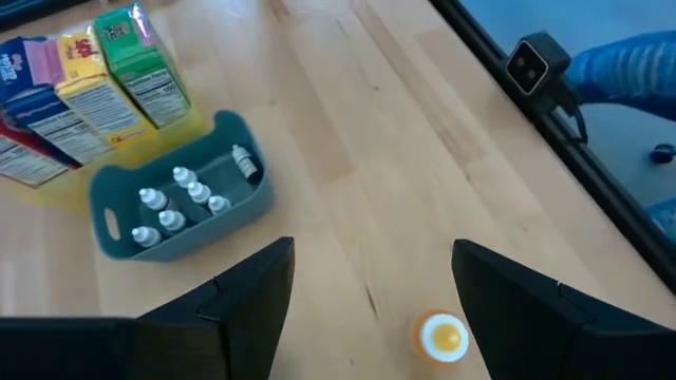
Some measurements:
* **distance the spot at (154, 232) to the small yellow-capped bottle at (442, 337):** 26.1cm
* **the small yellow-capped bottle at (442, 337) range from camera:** 19.9cm
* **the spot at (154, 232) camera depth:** 31.2cm
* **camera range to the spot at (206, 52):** 44.2cm
